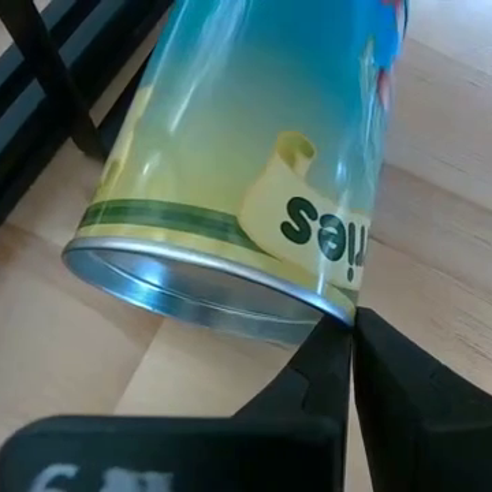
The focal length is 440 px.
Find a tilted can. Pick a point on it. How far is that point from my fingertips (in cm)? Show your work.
Where the fingertips would meet: pixel (344, 328), depth ≈ 11.0 cm
Tilted can: pixel (260, 152), depth ≈ 9.2 cm
Ahead = object depth − fingertip depth = 9.2 − 11.0 = -1.8 cm
Right of the fingertips ≈ -1.9 cm
Down from the fingertips ≈ -3.9 cm
Distance = √(ahead² + right² + down²) = √((-1.8)² + (-1.9)² + (-3.9)²) = 4.7 cm
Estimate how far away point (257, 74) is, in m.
0.095
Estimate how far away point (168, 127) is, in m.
0.092
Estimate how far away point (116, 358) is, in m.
0.131
